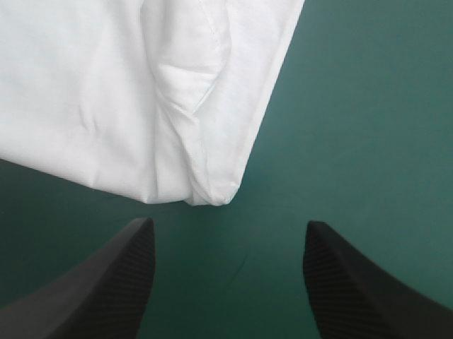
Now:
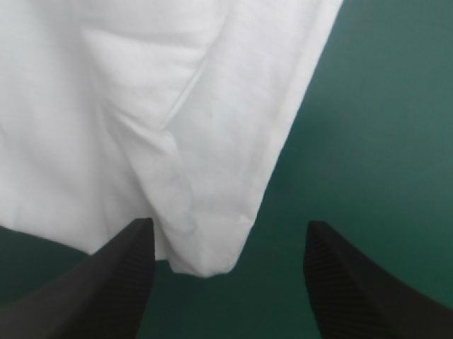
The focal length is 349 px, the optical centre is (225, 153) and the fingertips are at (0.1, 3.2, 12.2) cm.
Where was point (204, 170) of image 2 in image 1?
[210, 154]
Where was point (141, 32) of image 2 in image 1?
[187, 66]
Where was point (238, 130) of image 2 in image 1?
[230, 129]
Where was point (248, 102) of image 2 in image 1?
[235, 113]
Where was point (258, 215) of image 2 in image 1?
[242, 180]
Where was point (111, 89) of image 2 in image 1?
[171, 91]
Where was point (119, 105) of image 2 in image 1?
[174, 99]
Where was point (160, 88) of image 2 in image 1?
[194, 91]
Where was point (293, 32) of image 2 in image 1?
[258, 77]
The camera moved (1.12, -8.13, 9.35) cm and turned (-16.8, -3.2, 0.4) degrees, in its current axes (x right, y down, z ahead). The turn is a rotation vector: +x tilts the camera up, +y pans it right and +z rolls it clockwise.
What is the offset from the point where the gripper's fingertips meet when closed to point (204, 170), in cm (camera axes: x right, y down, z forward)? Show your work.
Match in image 1: (210, 154)
Lens distortion: small
Corrected for the turn = (210, 154) rotated by (16.8, 3.2, -0.4) degrees = (229, 49)
Shift in y = 49 - 170 = -121 px
Pixels from centre = 49 - 153 = -104 px
Depth = (focal length * move down - pixels from centre * move ahead) / shift = (349 * (-8.13) - (-104) * 9.35) / (-121) = (-2837.37 - (-972.4)) / (-121) = -1864.97 / (-121) = 15.4 cm
Right of the camera = (x - centre x) * depth / focal length = (204 - 225) * 15.4 / 349 = -0.9 cm
Down from the camera = (y - centre y) * depth / focal length = (170 - 153) * 15.4 / 349 = 0.8 cm
Offset = (right, down, depth) - fingertips = (-0.9, 0.8, 15.4) - (0.1, 3.2, 12.2) = (-1.0, -2.4, 3.2) cm
Between the fingers? no
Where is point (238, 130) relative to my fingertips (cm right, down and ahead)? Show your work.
Match in image 1: (230, 129)
Lens distortion: small
Corrected for the turn = (230, 129) rotated by (16.8, 3.2, -0.4) degrees = (250, 21)
Shift in y = 21 - 130 = -109 px
Pixels from centre = 21 - 153 = -132 px
Depth = (focal length * move down - pixels from centre * move ahead) / shift = (349 * (-8.13) - (-132) * 9.35) / (-109) = (-2837.37 - (-1234.2)) / (-109) = -1603.17 / (-109) = 14.7 cm
Right of the camera = (x - centre x) * depth / focal length = (238 - 225) * 14.7 / 349 = 0.5 cm
Down from the camera = (y - centre y) * depth / focal length = (130 - 153) * 14.7 / 349 = -1.0 cm
Offset = (right, down, depth) - fingertips = (0.5, -1.0, 14.7) - (0.1, 3.2, 12.2) = (0.4, -4.2, 2.5) cm
Between the fingers? no
